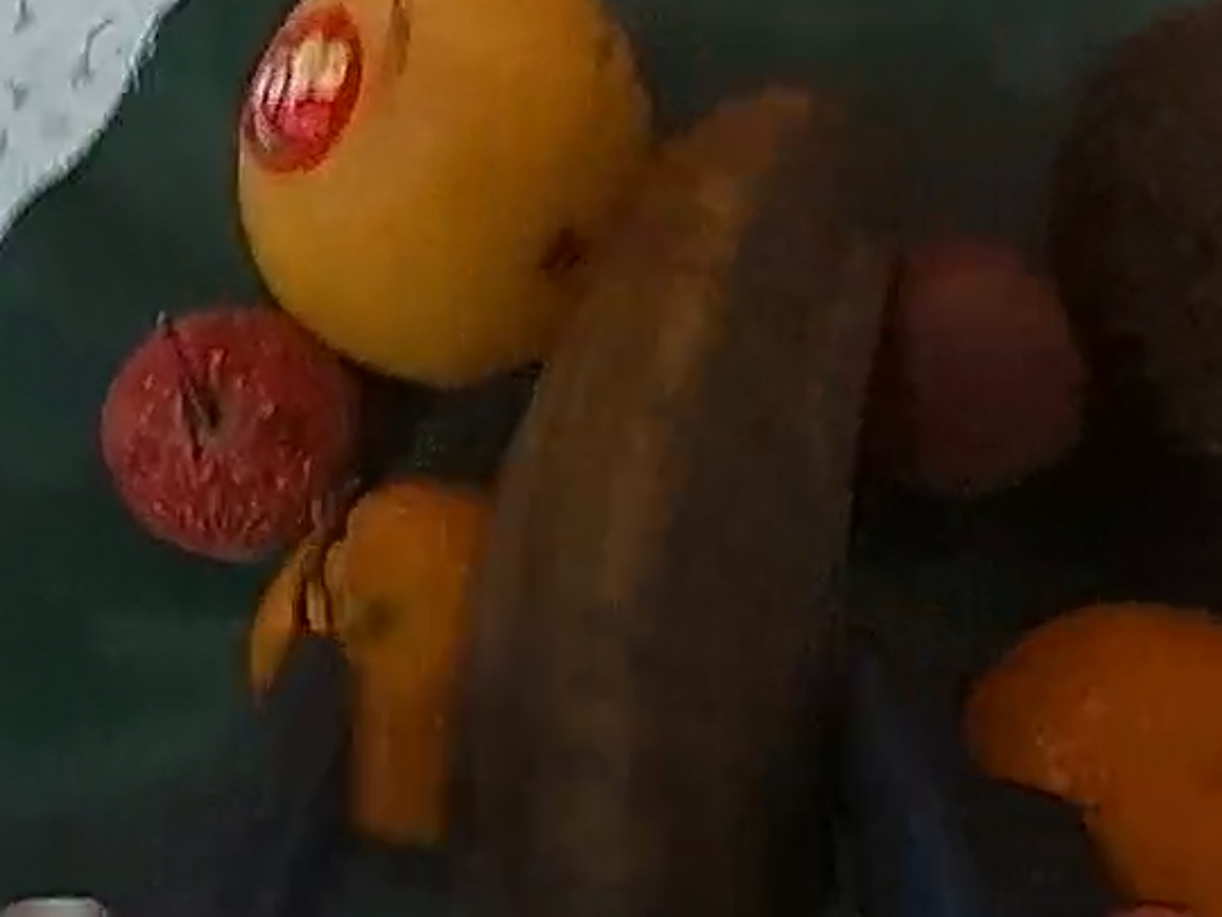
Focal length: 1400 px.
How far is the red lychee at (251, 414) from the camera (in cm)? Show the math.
True size ≈ 3.1 cm
Opposite edges: (151, 536), (313, 341)
Apparent size = √((313 - 151)² + (536 - 341)²) = 254 px
Depth = focal length · true size / apparent size = 1400 · 3.1 / 254 = 17.1 cm
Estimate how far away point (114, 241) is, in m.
0.18
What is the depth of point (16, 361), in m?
0.17
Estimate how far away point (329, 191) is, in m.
0.15
